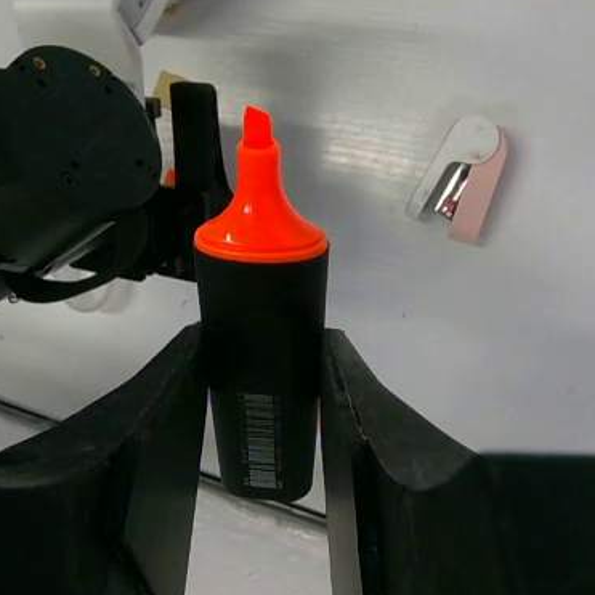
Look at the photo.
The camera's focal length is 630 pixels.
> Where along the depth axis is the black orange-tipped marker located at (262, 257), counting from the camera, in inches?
4.8 inches
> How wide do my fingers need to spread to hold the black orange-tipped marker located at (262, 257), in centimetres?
2.6 centimetres
